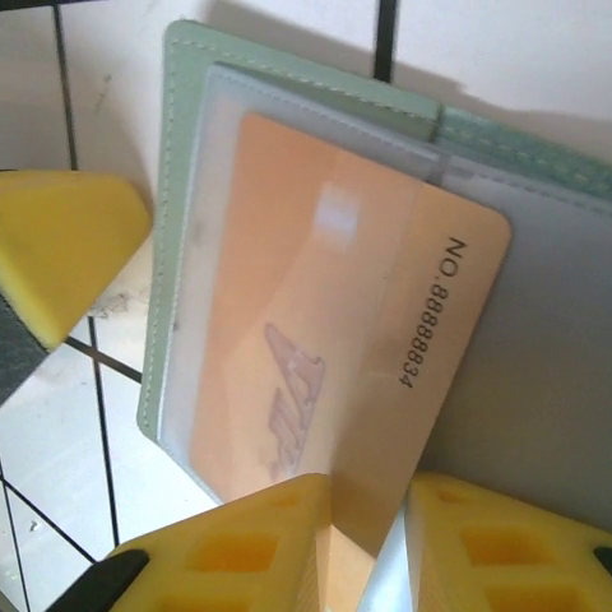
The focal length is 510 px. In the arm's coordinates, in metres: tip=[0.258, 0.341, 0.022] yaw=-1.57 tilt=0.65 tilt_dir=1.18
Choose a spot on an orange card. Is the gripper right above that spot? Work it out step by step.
Orange card: pixel (319, 332)
Where the gripper would land: (367, 497)
Gap right in the picture ≈ -0.008 m
Gap up in the picture ≈ 0.032 m
Picture right, in the arm's axes = (cos(yaw), sin(yaw)) = (cos(-1.57), sin(-1.57)) = (0.001, -1.000)
Picture up, in the arm's axes = (-sin(yaw), cos(yaw)) = (1.000, 0.001)
Move = gap right × picture right + gap up × picture up = -0.008 × (0.001, -1.000) + 0.032 × (1.000, 0.001) = (0.032, 0.008) m
Target = tip + move = (0.258, 0.341) + (0.032, 0.008) = (0.290, 0.349) m
Distance to move = √(0.032² + 0.008²) = 0.033 m
Lined up (within 0.02 m)? 0.033 ≥ 0.02, so no
